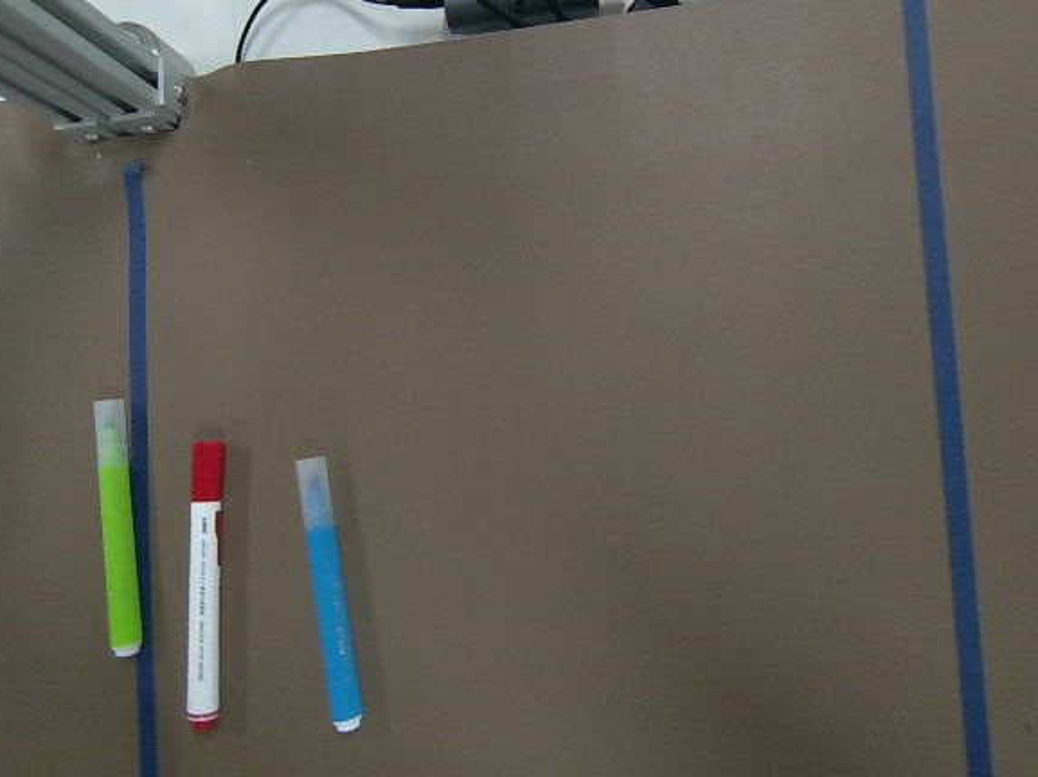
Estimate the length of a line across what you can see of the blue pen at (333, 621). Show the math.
Real size ≈ 13.4 cm
Edges: (310, 460), (349, 730)
Apparent size = √((349 - 310)² + (730 - 460)²) = 273 px
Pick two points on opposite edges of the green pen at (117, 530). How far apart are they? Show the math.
Real size ≈ 13.4 cm
Edges: (108, 402), (127, 654)
Apparent size = √((127 - 108)² + (654 - 402)²) = 253 px
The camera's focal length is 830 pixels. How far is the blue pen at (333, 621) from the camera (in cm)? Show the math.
Depth = focal length × real size / apparent size = 830 × 13.4 / 273 = 40.7 cm
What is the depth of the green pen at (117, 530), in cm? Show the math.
Depth = focal length × real size / apparent size = 830 × 13.4 / 253 = 44.0 cm
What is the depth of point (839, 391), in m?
0.386
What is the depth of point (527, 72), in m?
0.426
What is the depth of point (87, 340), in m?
0.466
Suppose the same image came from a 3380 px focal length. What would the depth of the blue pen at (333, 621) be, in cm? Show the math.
Depth = focal length × real size / apparent size = 3380 × 13.4 / 273 = 165.9 cm
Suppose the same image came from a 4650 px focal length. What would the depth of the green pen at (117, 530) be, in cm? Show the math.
Depth = focal length × real size / apparent size = 4650 × 13.4 / 253 = 246.3 cm
